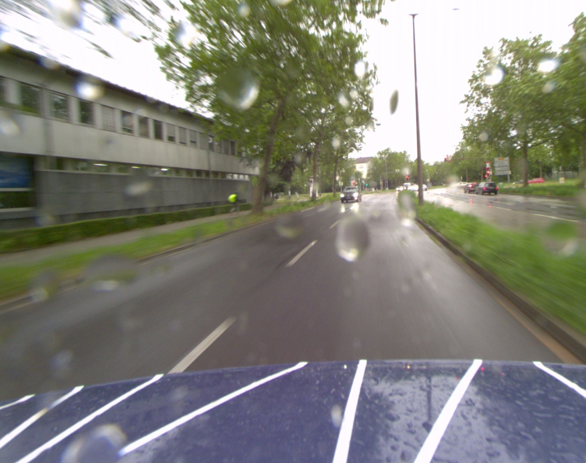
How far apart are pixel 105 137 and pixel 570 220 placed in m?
25.1

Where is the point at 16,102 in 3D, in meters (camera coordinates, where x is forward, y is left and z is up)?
(18.30, 12.45, 6.14)

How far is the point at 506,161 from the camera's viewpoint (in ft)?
142

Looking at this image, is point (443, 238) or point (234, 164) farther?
point (234, 164)

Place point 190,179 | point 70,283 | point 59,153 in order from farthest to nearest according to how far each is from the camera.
1. point 190,179
2. point 59,153
3. point 70,283

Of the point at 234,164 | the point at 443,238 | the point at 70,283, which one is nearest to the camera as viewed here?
the point at 70,283

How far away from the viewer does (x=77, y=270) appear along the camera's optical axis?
863 cm

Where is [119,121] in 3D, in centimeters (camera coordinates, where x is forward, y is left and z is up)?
(2390, 1067, 715)

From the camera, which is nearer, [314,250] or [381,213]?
[314,250]

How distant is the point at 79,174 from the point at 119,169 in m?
7.10

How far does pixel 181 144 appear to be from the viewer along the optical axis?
30130mm

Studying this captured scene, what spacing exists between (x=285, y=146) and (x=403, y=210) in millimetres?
9262

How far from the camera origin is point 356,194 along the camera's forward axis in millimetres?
34147

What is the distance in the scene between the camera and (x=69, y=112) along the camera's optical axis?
68.2 feet

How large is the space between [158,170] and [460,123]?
114 feet

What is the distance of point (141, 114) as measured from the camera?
1010 inches

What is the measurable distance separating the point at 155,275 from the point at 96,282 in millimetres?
980

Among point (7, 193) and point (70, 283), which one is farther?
point (7, 193)

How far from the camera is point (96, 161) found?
2244 cm

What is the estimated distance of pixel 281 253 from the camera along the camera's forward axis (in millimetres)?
9315

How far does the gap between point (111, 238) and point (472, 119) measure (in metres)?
36.1

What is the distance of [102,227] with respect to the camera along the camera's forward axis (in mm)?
16688

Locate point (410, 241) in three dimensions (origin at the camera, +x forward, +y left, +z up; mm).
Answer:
(9317, -3406, -320)
